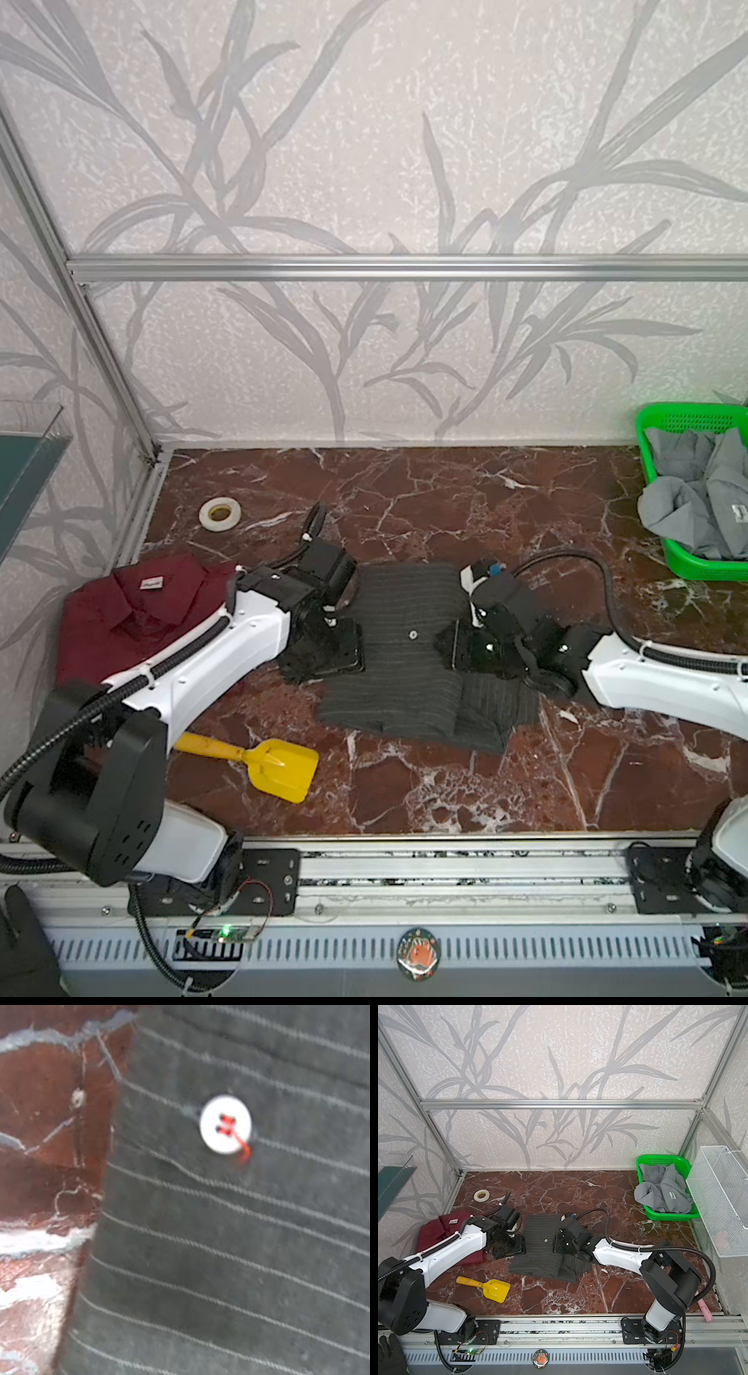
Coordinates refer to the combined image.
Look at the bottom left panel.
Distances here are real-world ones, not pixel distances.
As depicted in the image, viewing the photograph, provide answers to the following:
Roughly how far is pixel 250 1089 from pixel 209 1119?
13 millimetres

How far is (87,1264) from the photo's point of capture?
140 millimetres

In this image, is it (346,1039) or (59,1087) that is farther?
(59,1087)

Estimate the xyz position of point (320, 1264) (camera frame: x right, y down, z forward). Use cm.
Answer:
(3.7, 2.0, 12.3)

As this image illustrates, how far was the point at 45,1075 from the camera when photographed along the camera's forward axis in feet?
0.424

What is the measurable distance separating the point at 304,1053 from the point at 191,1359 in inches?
3.43

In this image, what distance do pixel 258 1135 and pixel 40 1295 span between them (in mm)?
84

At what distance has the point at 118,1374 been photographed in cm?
13.6

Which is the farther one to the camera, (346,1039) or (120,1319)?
(120,1319)

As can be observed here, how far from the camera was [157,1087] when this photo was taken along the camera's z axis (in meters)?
0.126

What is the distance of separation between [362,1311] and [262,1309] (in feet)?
0.089

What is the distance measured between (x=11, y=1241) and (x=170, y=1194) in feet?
0.173

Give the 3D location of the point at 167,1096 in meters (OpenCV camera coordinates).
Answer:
(-0.005, -0.023, 0.125)

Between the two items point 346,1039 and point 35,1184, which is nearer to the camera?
point 346,1039

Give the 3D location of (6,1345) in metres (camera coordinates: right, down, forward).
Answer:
(-0.060, 0.049, 0.143)

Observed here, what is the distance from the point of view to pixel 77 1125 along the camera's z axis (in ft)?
0.438

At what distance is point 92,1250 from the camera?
0.451ft

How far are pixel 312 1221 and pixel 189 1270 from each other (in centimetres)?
3.7

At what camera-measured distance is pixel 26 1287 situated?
141 mm

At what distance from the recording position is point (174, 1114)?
125 mm

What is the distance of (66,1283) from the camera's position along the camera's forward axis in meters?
0.143
